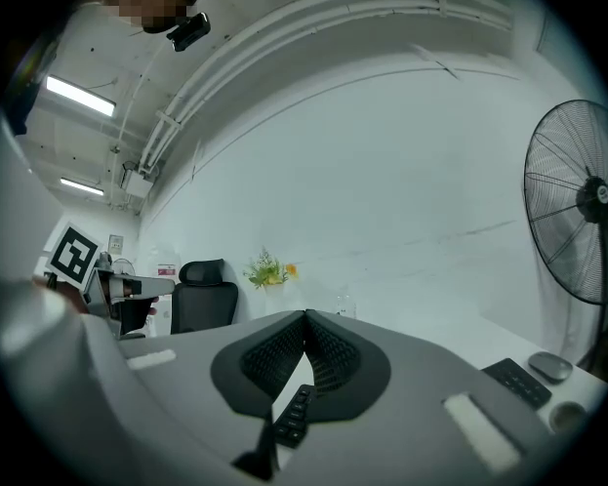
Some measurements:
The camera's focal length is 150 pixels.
Query: What is the depth value of the spot at pixel (370, 143) in mm?
Result: approx. 564 mm
Query: how far is it the spot at pixel (397, 170) to the spot at pixel (280, 136)
(in mm)
Result: approx. 730 mm
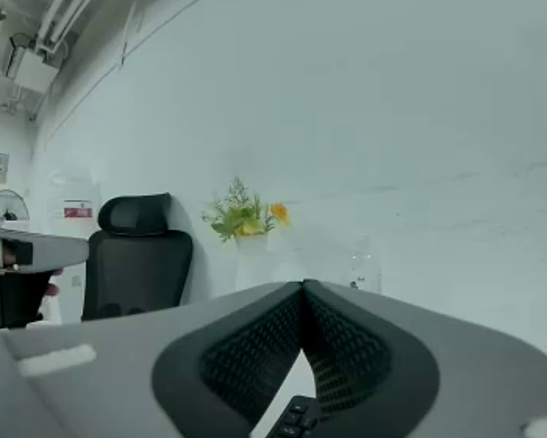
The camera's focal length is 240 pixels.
Query: What is the depth value of the spot at pixel (438, 308) in mm?
Result: approx. 462 mm
Query: how far is it the spot at pixel (136, 160) to the spot at pixel (446, 74)
(in mm)
Result: approx. 1282 mm
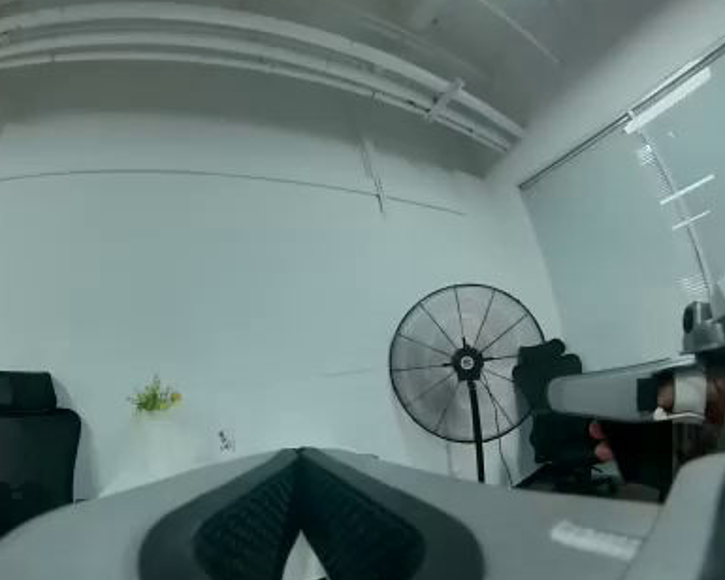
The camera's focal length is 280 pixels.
Query: What is the depth value of the spot at pixel (85, 405) in mm?
Result: approx. 700 mm
Query: how far is it the spot at pixel (486, 309) to the spot at pixel (85, 405)
(in mm)
Result: approx. 1872 mm
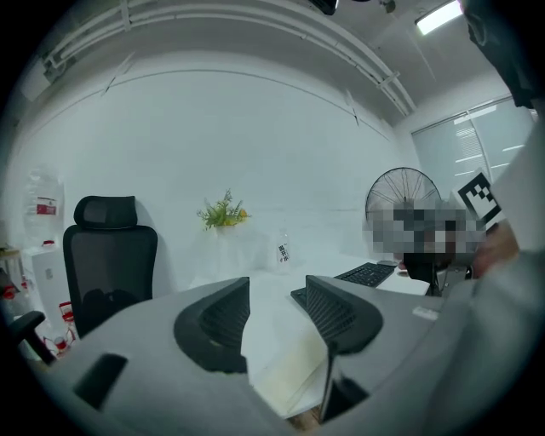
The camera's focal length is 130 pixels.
Query: What is the depth value of the spot at pixel (180, 111) in mm?
Result: approx. 530 mm
Query: how far is it the spot at pixel (349, 196) to the spot at pixel (247, 180)
(in mm)
Result: approx. 781 mm
